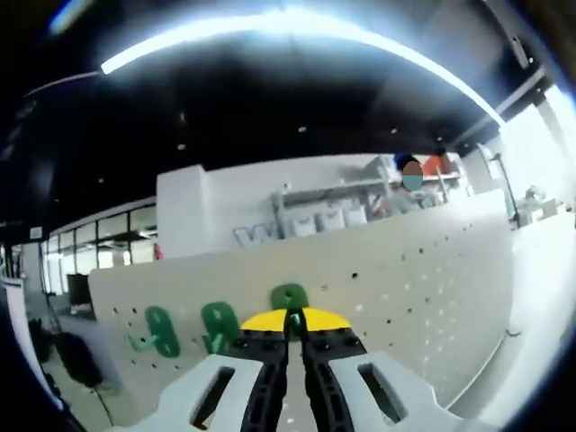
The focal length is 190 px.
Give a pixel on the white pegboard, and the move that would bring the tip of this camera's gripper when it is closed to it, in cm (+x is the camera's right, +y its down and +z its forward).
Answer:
(405, 270), offset (10.5, -0.6, 2.0)

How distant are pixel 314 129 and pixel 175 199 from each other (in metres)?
2.121

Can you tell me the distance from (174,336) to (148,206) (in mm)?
3640

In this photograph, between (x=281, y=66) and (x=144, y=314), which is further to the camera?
(x=281, y=66)

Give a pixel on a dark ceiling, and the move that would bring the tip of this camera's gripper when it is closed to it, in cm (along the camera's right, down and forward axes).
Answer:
[270,99], offset (-22.1, -137.9, 168.3)

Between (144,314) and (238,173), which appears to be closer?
(144,314)

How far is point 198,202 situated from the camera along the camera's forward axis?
7.646 ft

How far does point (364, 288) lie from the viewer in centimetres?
13.6

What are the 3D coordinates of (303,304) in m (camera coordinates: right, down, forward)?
(0.009, 0.059, 0.124)

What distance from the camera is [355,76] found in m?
1.640

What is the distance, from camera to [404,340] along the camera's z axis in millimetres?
131

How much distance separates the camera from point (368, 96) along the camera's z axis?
194.0cm

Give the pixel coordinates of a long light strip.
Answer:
(297, 27)

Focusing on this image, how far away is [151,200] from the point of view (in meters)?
2.703

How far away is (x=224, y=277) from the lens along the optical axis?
0.122 metres

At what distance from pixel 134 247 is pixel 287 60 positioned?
3.737 metres

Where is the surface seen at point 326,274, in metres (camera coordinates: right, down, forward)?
(0.026, 0.039, 0.134)

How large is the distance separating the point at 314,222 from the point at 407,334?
1982 mm

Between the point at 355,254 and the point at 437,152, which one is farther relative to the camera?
the point at 437,152

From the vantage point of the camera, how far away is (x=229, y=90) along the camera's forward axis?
1.571 m

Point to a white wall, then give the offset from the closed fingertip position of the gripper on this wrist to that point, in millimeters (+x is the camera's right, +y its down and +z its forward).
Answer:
(225,193), offset (-922, -419, 2470)

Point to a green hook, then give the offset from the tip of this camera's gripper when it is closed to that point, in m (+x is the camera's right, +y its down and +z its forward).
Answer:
(290, 299), offset (0.002, 0.004, 0.001)
